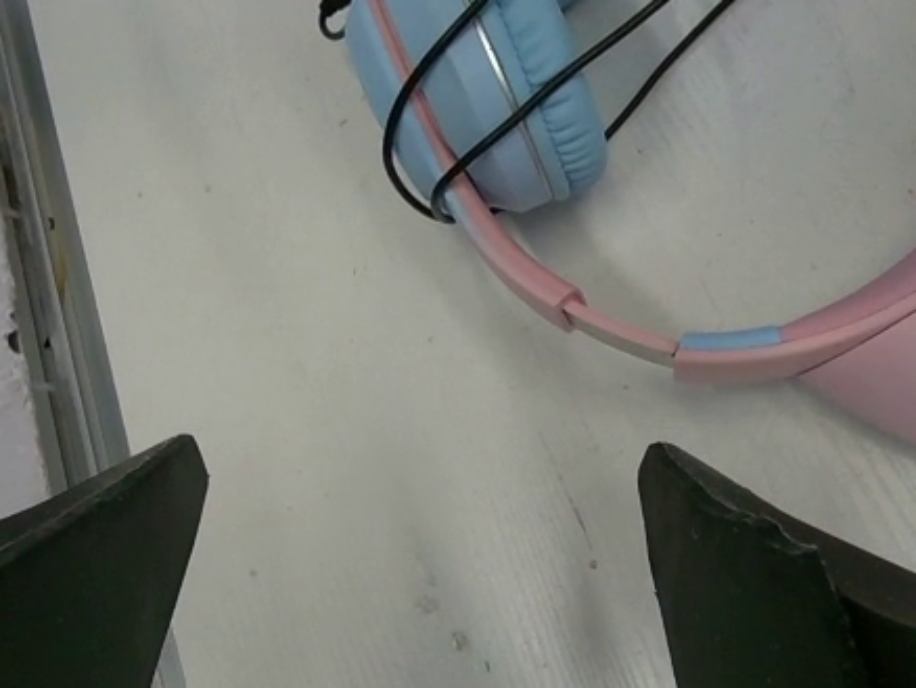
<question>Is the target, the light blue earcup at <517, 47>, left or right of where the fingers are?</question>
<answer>right</answer>
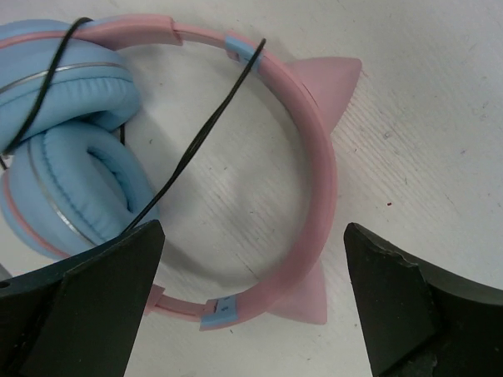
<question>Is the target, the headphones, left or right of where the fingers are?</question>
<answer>left</answer>
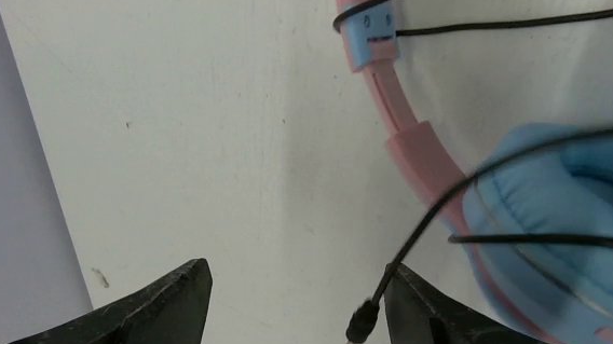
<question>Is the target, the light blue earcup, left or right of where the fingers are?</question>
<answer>right</answer>
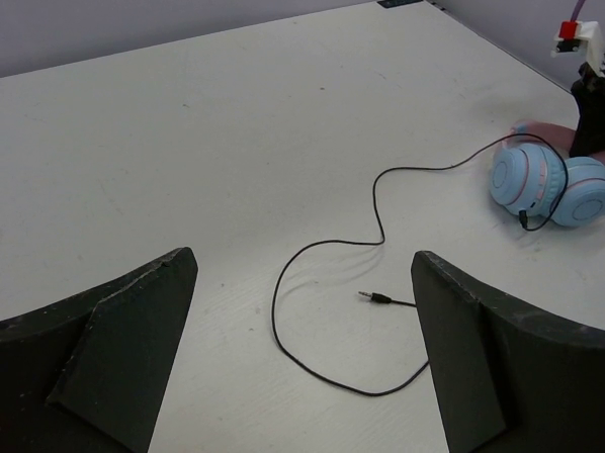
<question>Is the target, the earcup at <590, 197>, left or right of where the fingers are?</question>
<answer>right</answer>
